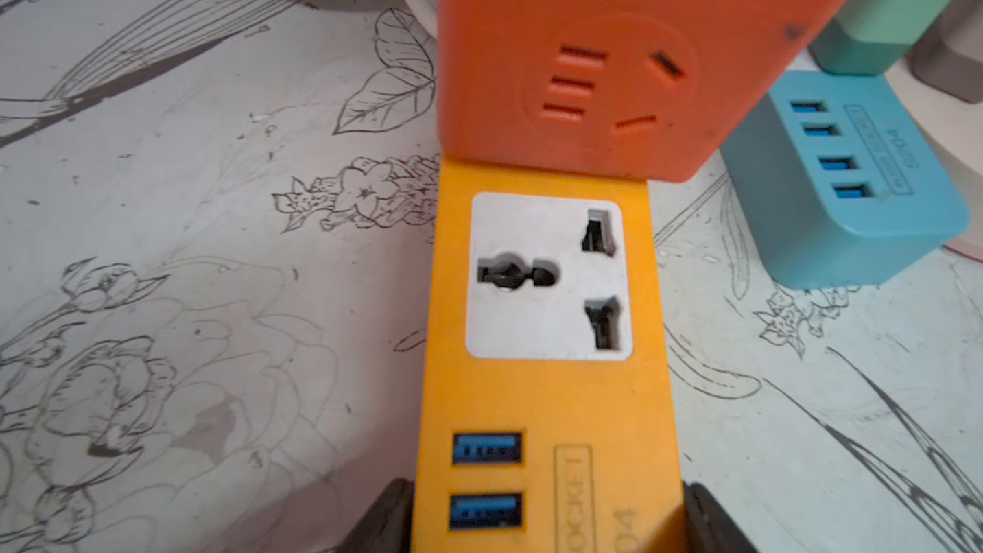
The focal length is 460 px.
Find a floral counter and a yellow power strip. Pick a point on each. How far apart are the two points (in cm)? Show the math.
Floral counter: pixel (161, 342), depth ≈ 11.4 cm
Yellow power strip: pixel (547, 385), depth ≈ 8.3 cm
Difference in the image plane ≈ 9.5 cm
Depth difference = 11.4 - 8.3 = 3.1 cm
Total distance = √(difference in the image plane² + depth difference²) = √(9.5² + 3.1²) = 10.0 cm
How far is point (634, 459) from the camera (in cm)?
8.1
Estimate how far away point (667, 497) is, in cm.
7.9
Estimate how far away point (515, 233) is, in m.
0.09
